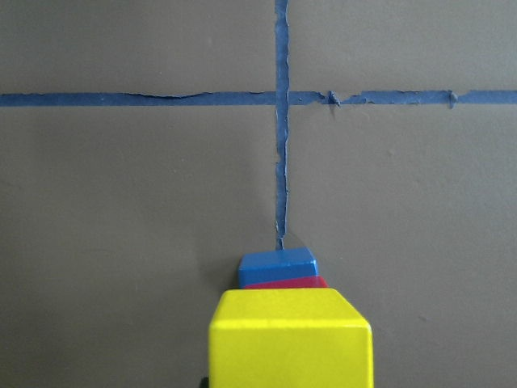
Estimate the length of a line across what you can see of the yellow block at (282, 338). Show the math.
Actual size ~ 5.2 cm
Endpoints: (209, 338), (371, 338)
Size in pixels = 371 - 209 = 162 px
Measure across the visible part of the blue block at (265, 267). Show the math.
Actual size ~ 4.9 cm
Endpoints: (238, 272), (315, 259)
Size in pixels = sqrt((315 - 238)**2 + (272 - 259)**2) = 78 px
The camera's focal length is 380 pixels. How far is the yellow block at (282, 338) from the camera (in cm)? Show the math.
Distance = focal length * actual size / size in pixels = 380 * 5.2 / 162 = 12.2 cm
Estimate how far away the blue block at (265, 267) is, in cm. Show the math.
Distance = focal length * actual size / size in pixels = 380 * 4.9 / 78 = 23.9 cm
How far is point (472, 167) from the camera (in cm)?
28.2
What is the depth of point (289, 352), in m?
0.121
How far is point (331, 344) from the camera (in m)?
0.120
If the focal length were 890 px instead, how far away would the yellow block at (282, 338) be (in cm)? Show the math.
Distance = focal length * actual size / size in pixels = 890 * 5.2 / 162 = 28.6 cm
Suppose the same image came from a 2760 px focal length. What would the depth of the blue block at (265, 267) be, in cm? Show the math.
Distance = focal length * actual size / size in pixels = 2760 * 4.9 / 78 = 173.4 cm
